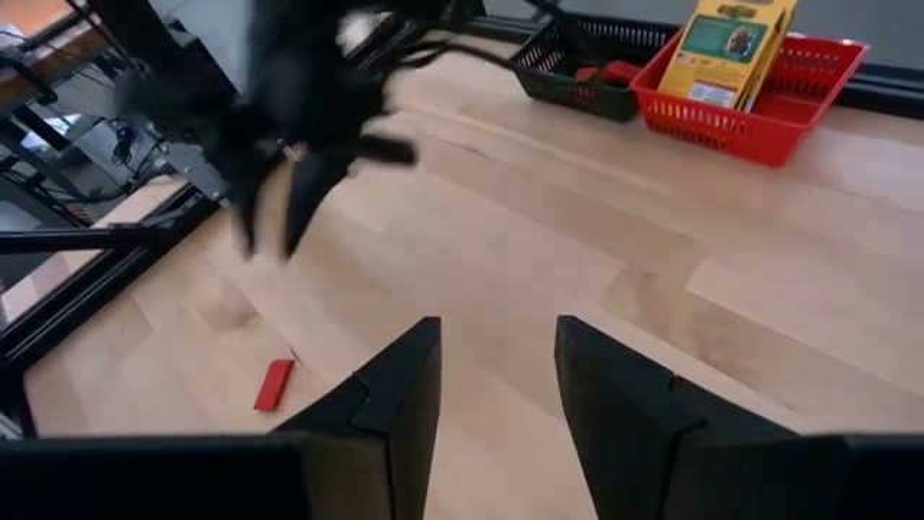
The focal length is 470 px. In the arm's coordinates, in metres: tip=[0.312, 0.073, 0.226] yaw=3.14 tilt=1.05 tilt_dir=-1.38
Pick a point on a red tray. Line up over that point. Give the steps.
Red tray: pixel (758, 136)
Going straight down, the gripper lands at: (602, 511)
Gap right in the image ≈ 0.180 m
Gap up in the image ≈ 0.265 m
Image right, in the arm's axes = (cos(yaw), sin(yaw)) = (cos(3.14), sin(3.14)) = (-1.000, 0.002)
Image up, in the arm's axes = (-sin(yaw), cos(yaw)) = (-0.002, -1.000)
Move = gap right × image right + gap up × image up = 0.180 × (-1.000, 0.002) + 0.265 × (-0.002, -1.000) = (-0.181, -0.265) m
Goal = tip + move = (0.312, 0.073) + (-0.181, -0.265) = (0.131, -0.192) m
Distance to move = √((-0.181)² + (-0.265)²) = 0.321 m
Lined up already (within 0.02 m)? 0.321 ≥ 0.02, so no
